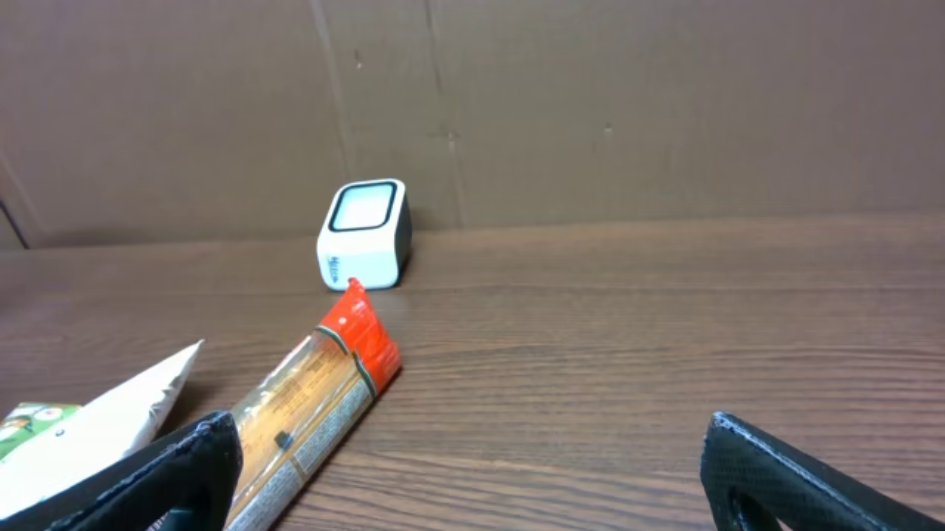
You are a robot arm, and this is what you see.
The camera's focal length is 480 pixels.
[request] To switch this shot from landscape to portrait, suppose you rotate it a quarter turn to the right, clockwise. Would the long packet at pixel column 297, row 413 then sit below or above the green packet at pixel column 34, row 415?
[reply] Below
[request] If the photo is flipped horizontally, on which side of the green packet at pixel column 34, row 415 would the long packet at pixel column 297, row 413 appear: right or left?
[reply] Left
